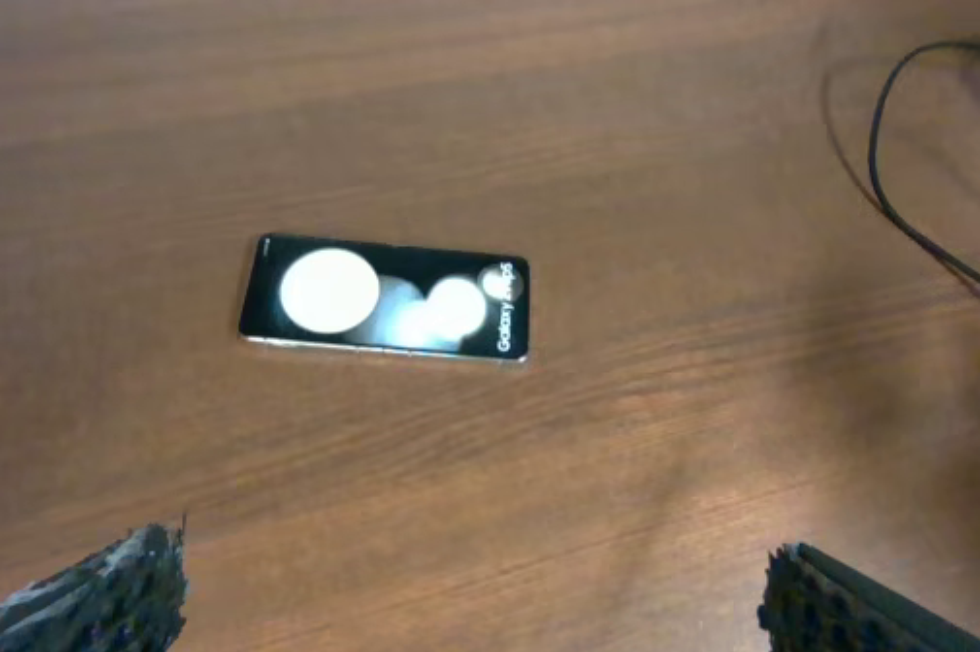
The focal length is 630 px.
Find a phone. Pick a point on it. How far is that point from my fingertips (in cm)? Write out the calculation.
Where the fingertips would meet: pixel (479, 573), depth ~ 9.5 cm
Phone: pixel (344, 293), depth ~ 36.9 cm
Forward = object depth - fingertip depth = 36.9 - 9.5 = 27.4 cm
Right of the fingertips ~ -8.2 cm
Down from the fingertips ~ -6.7 cm
Total distance = sqrt(forward**2 + right**2 + down**2) = sqrt(27.4**2 + (-8.2)**2 + (-6.7)**2) = 29.4 cm
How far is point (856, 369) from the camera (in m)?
0.39
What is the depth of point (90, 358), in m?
0.35
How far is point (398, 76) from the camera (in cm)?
45.8
